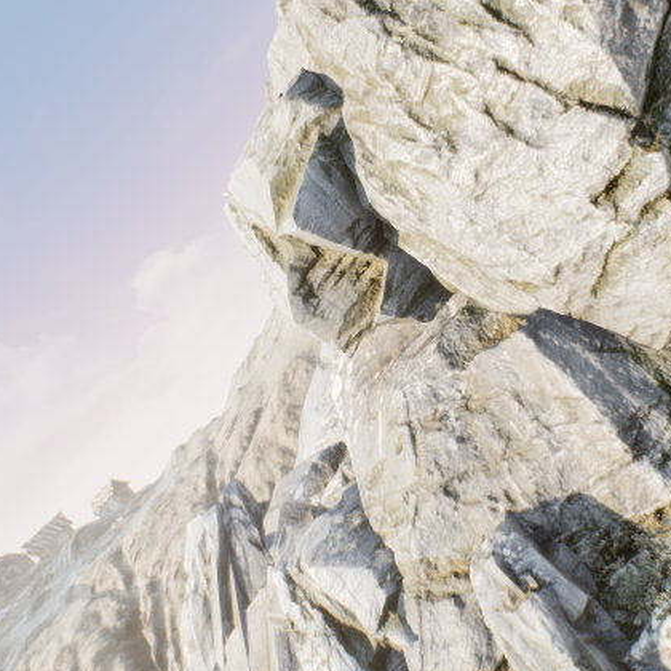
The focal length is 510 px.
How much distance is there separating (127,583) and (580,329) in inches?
1584

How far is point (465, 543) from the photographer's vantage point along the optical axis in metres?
13.7

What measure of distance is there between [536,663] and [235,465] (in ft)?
106

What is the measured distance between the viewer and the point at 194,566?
24038 millimetres

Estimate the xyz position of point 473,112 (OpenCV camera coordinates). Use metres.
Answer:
(3.27, -5.25, 11.64)

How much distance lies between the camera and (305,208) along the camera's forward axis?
1582cm

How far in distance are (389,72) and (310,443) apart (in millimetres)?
19273

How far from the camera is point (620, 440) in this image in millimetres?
11228

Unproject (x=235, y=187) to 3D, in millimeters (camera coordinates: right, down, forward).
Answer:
(-3867, -5850, 20324)

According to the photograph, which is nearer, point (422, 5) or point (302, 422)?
point (422, 5)

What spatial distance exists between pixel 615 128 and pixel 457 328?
742cm

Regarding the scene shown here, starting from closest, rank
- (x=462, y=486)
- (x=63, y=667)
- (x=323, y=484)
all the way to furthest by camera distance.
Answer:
(x=462, y=486) → (x=323, y=484) → (x=63, y=667)

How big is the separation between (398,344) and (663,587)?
1032 centimetres

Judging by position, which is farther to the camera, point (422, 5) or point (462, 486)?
point (462, 486)

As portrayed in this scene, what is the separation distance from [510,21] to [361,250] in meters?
7.79

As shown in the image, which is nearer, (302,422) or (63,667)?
(302,422)

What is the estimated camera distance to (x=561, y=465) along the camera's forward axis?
488 inches

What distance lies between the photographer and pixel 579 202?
10.7 m

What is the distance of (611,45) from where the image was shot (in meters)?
9.16

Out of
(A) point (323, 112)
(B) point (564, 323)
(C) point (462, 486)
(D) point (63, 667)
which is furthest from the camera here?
(D) point (63, 667)

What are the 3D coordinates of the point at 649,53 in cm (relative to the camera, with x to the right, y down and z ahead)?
(597, -536, 911)

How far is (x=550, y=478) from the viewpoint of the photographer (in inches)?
497

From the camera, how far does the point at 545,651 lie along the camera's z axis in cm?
1066
